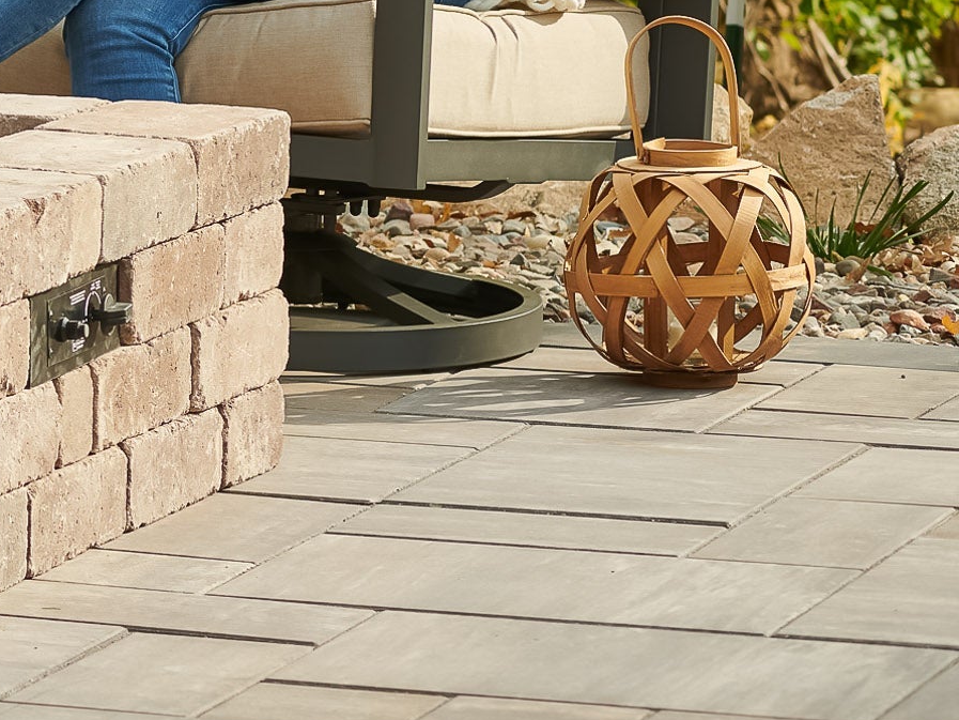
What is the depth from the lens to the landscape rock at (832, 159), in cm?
1130.5
